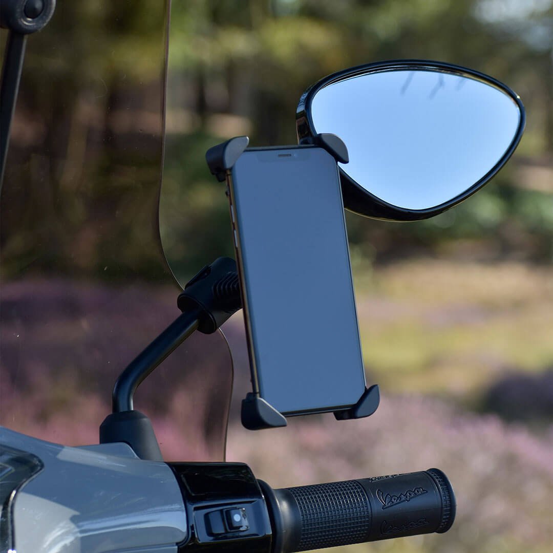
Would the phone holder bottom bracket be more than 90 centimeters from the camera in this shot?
no
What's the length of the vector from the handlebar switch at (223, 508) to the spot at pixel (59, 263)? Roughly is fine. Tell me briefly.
It comes to 22 centimeters.
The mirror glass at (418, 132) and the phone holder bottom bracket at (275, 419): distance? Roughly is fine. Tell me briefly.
About 27 centimeters, straight-line.
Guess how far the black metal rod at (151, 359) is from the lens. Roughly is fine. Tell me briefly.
About 75 centimeters.
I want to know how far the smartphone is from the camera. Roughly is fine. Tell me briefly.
63 centimeters, roughly.
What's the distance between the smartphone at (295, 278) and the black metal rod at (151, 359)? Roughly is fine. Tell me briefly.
I'd say 16 centimeters.
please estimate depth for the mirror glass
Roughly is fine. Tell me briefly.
I'd say 79 centimeters.
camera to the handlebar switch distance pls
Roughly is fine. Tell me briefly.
It's 66 centimeters away.
